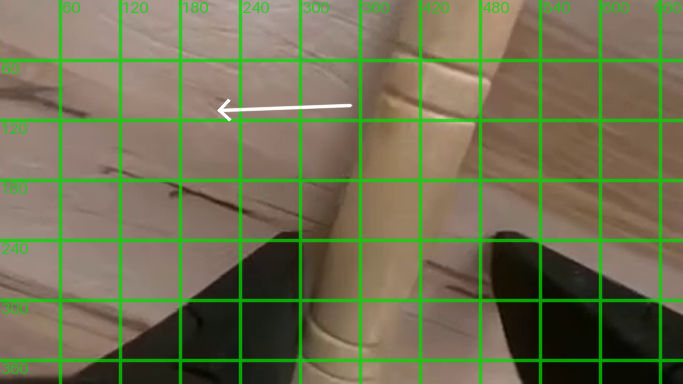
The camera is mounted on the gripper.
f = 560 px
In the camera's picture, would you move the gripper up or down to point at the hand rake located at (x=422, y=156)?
Up
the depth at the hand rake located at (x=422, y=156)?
9.2 cm
